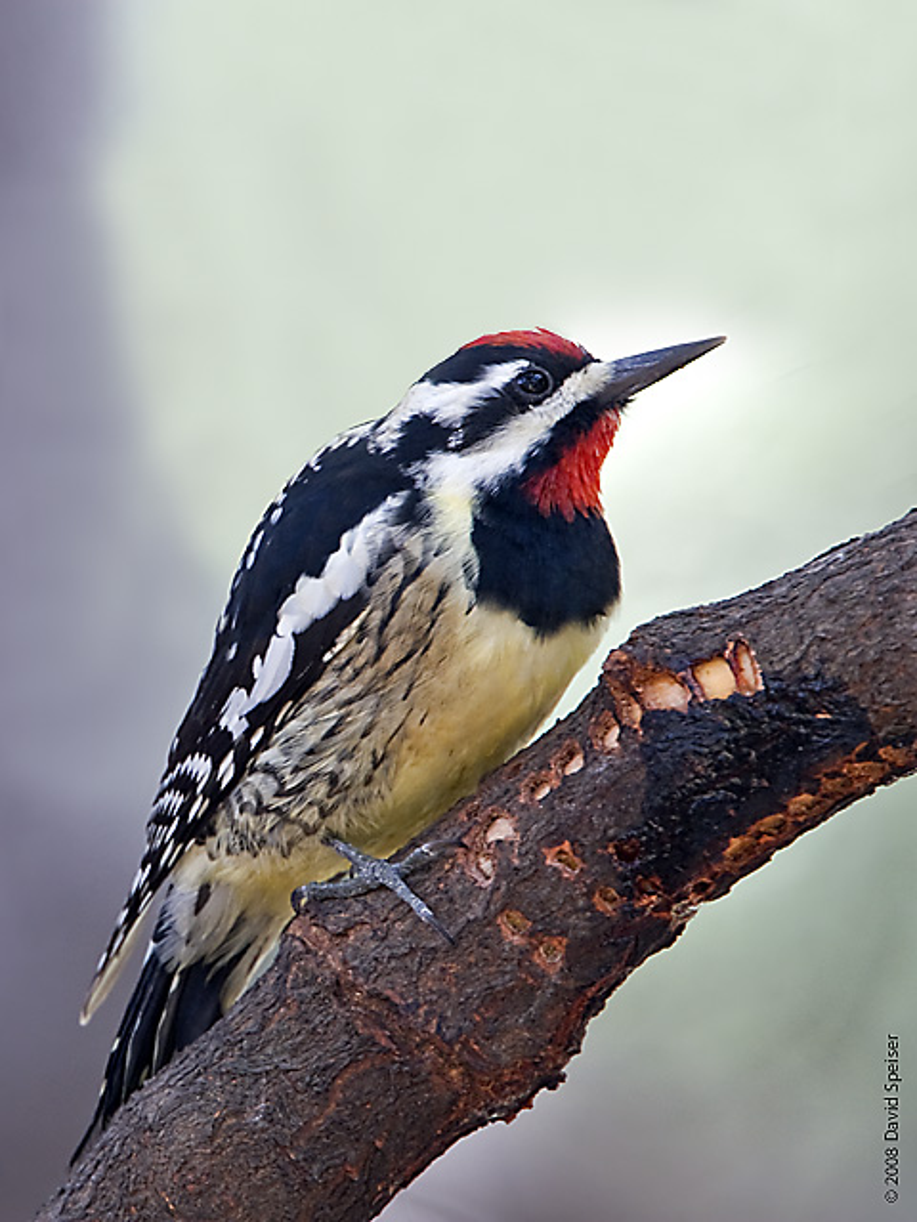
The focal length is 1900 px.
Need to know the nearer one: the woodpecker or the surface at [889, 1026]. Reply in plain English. Going with the woodpecker.
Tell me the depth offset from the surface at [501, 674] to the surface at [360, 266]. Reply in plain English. It's 0.144 m deeper.
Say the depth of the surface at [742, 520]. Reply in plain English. 0.469 m or so.
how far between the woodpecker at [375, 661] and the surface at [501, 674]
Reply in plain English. Roughly 0.023 m in a straight line.
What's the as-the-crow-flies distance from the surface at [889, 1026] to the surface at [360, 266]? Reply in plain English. It comes to 0.231 m.
